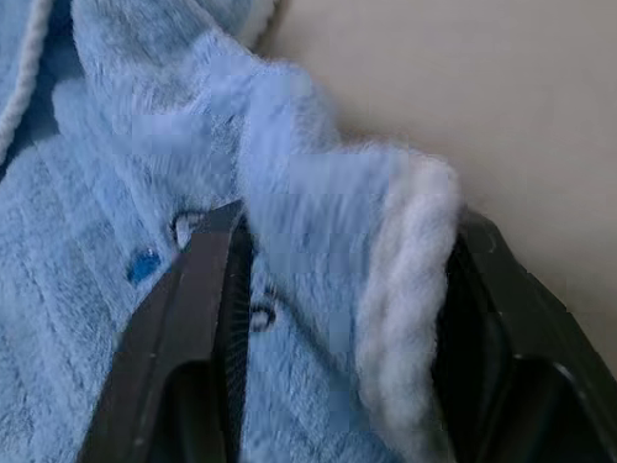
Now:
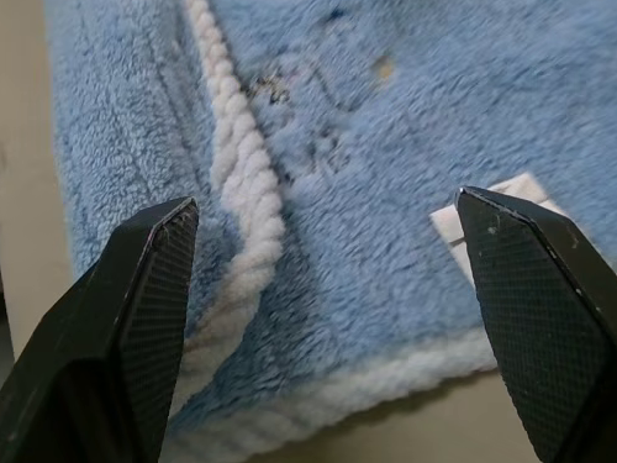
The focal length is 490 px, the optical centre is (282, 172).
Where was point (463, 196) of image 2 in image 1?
on the gripper
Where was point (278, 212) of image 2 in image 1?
moved
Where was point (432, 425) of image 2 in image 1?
out of view
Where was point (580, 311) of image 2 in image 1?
on the gripper
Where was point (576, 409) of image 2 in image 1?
on the gripper
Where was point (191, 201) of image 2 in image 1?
on the gripper
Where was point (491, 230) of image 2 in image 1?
on the gripper
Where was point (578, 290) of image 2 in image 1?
on the gripper
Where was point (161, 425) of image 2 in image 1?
on the gripper
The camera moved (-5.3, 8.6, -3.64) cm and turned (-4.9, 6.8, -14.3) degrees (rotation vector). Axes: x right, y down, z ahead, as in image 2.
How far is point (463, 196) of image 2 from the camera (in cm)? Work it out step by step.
Same point in image 1: it moves with the camera, so can't triangulate
Depth ≈ 9.5 cm
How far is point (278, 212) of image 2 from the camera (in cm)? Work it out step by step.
Same point in image 1: it moved, so can't triangulate
Depth ≈ 11.1 cm
